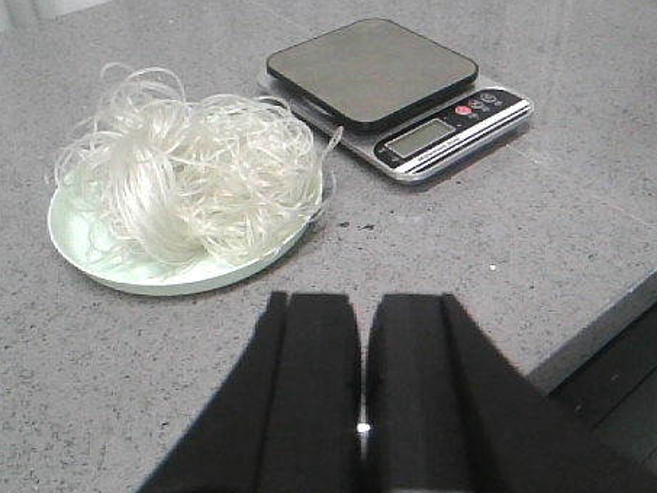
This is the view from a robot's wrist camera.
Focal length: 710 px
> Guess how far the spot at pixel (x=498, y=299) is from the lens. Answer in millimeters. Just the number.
428
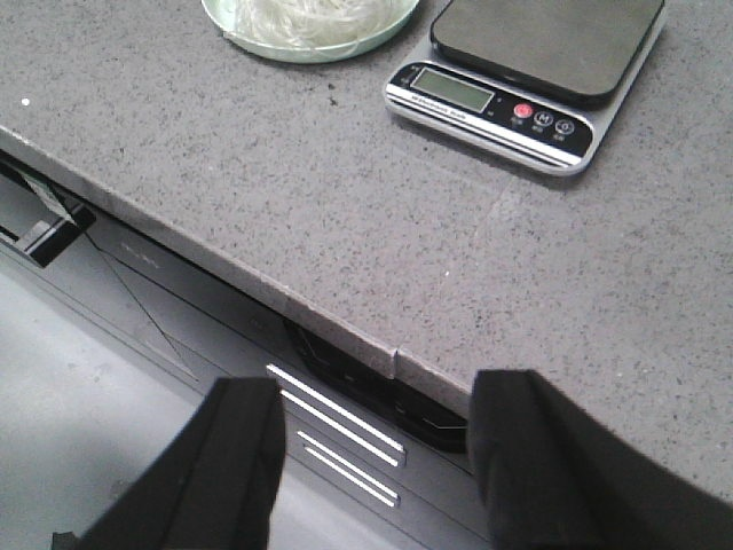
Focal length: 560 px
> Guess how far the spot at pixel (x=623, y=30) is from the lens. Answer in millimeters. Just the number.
396
